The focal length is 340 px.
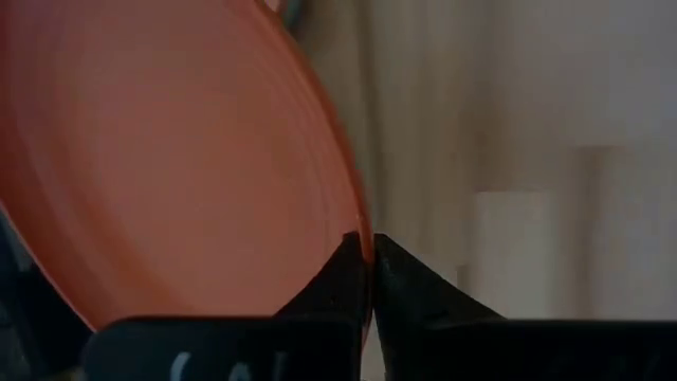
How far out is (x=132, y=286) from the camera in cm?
17.2

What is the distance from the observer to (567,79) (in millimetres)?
173

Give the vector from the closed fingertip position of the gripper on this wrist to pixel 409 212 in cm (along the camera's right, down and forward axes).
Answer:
(3.6, -0.7, 12.1)

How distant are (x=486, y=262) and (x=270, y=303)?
5.46 inches

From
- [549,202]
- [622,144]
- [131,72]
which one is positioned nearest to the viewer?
[131,72]

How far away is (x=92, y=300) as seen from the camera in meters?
0.173

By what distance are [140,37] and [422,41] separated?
148mm

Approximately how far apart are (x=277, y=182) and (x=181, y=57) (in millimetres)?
55

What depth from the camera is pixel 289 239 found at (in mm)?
133

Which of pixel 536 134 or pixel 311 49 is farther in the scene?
pixel 311 49

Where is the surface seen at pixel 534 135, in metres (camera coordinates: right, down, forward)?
(0.106, -0.031, 0.186)

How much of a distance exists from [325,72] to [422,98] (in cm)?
7.1

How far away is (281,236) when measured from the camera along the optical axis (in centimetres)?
13.4

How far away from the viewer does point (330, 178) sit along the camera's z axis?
0.117m

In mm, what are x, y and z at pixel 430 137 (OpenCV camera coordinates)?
(55, -35, 212)

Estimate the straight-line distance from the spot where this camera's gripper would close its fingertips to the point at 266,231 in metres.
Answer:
0.048

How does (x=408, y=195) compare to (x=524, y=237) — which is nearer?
(x=524, y=237)

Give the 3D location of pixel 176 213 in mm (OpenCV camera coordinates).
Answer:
(-73, 9, 150)

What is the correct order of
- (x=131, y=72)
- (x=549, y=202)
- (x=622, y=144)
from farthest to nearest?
(x=549, y=202) → (x=622, y=144) → (x=131, y=72)

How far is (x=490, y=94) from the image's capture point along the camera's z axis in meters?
0.192

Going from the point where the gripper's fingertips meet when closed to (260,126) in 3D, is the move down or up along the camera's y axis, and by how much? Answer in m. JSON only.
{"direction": "up", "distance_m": 0.043}

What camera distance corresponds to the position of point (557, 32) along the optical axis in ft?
0.559

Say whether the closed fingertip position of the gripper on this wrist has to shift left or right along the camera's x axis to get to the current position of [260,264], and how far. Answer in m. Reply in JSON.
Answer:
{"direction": "left", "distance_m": 0.043}

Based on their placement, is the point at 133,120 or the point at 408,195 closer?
the point at 133,120

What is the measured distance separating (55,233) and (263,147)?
0.422 feet

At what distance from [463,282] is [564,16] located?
159mm

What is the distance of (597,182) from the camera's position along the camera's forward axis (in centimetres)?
17.7
